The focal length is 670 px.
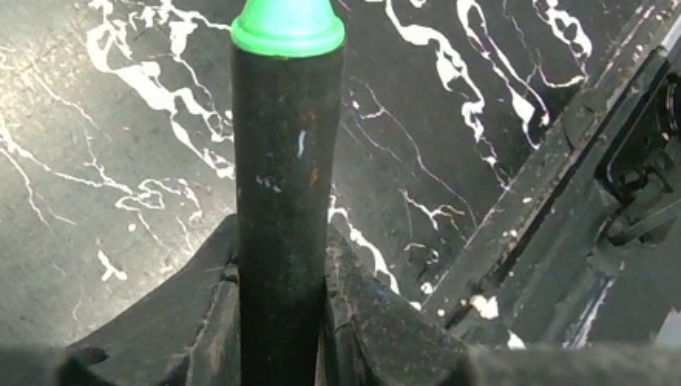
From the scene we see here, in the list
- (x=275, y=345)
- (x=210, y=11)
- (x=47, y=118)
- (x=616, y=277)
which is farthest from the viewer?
(x=616, y=277)

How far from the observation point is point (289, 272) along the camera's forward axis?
0.338ft

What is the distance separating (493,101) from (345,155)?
115 mm

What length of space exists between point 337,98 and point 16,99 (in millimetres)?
224

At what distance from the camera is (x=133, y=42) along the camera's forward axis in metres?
0.30

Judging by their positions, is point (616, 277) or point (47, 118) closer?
point (47, 118)

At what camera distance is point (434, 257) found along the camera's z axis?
14.76 inches

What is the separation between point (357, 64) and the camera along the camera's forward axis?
363mm

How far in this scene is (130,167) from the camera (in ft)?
0.96

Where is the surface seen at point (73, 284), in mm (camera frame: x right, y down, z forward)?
(-112, 38, 275)

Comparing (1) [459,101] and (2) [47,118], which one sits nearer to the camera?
(2) [47,118]

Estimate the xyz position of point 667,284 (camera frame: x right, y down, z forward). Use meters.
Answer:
(0.222, 0.062, 0.474)

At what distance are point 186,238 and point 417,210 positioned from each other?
0.13m

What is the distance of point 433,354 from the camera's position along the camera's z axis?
0.08m

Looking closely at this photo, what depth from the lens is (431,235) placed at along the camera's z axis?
375 mm

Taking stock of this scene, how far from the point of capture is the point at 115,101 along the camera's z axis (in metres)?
0.29

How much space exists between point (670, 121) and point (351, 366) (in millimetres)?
467

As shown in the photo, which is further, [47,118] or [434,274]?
[434,274]

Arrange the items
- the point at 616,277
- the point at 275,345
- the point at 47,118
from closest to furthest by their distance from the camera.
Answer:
the point at 275,345 → the point at 47,118 → the point at 616,277

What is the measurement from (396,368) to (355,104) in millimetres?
294

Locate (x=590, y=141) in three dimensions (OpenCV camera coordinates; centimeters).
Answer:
(16.5, -3.5, 45.5)

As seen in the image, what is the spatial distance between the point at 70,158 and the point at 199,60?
0.08m

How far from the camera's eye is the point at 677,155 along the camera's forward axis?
1.560 ft
